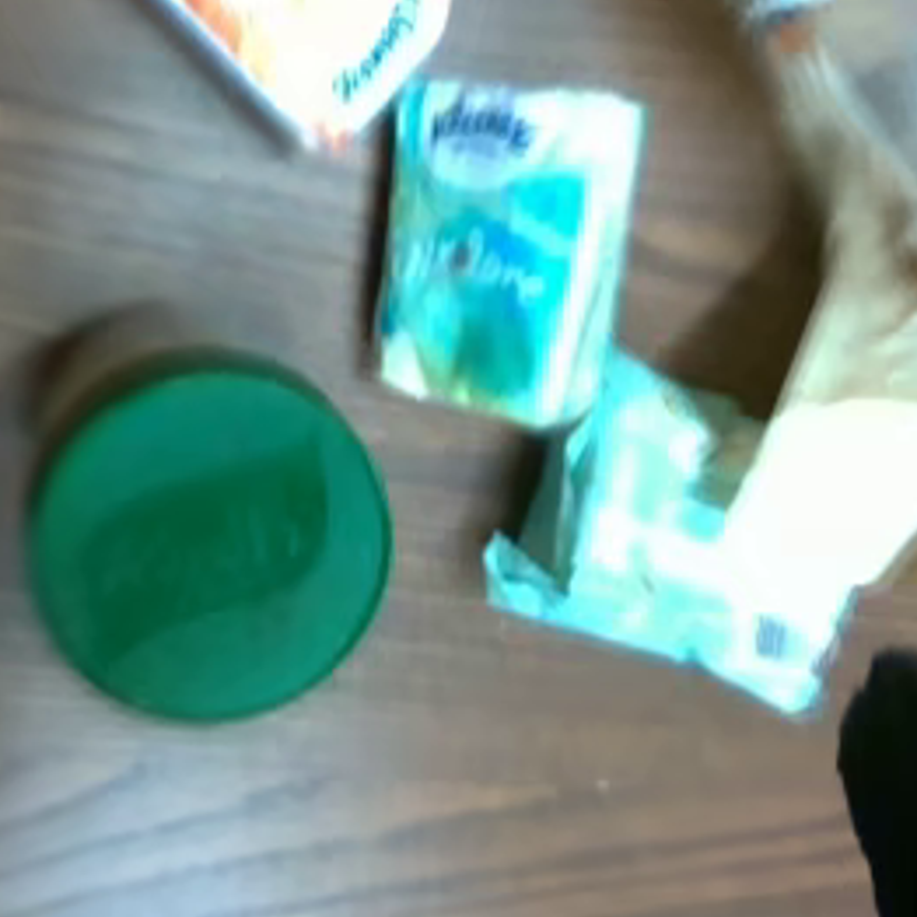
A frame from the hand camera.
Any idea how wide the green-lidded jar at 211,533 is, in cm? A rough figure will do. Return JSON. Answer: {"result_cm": 7}
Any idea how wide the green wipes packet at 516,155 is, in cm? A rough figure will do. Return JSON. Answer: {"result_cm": 5}
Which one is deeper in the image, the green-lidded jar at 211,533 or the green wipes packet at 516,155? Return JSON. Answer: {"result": "green wipes packet"}
